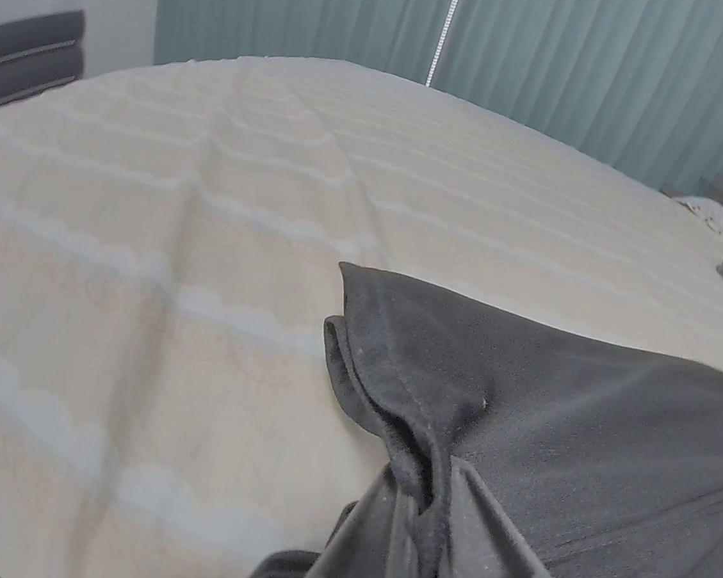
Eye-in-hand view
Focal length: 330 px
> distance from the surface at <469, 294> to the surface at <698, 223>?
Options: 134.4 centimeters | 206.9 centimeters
134.4 centimeters
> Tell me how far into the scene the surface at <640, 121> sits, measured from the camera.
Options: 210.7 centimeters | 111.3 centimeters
111.3 centimeters
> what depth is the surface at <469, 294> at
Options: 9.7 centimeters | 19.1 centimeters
19.1 centimeters
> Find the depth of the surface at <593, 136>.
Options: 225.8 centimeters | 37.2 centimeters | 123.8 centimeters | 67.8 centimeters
123.8 centimeters
